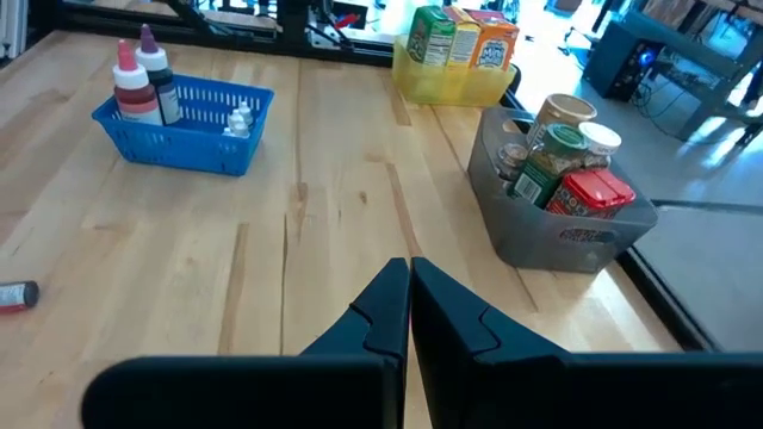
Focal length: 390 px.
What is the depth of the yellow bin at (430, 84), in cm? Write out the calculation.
True span ≈ 18.6 cm
Opposite edges: (394, 64), (500, 95)
Span in the image = √((500 − 394)² + (95 − 64)²) = 110 px
Depth = focal length × true span ÷ span in the image = 390 × 18.6 ÷ 110 = 65.9 cm
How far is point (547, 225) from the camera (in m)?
0.349
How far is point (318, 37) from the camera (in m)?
0.680
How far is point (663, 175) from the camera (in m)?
2.400
